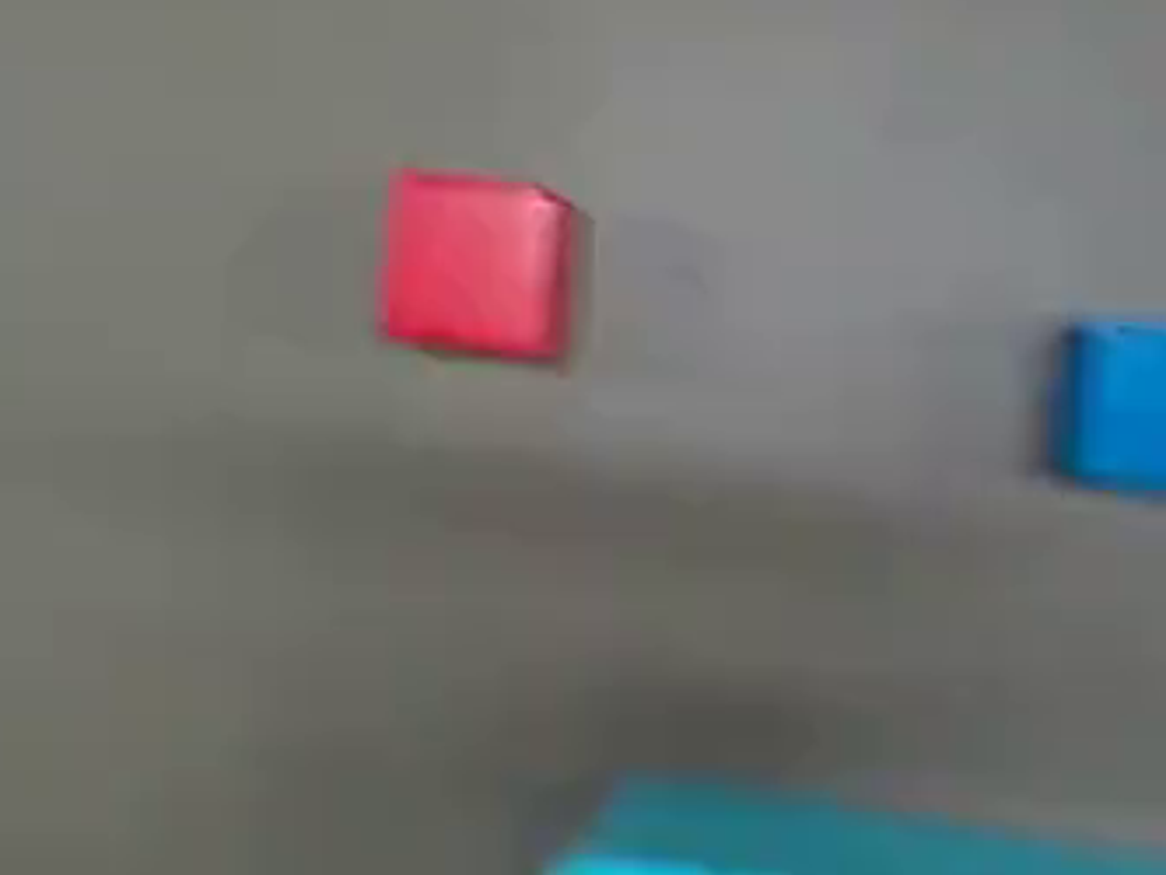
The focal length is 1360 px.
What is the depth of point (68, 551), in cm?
46.3
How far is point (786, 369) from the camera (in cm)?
45.2
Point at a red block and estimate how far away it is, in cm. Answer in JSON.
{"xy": [481, 246], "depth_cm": 40.1}
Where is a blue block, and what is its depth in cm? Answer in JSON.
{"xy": [1150, 400], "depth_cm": 40.2}
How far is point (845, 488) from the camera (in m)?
0.456
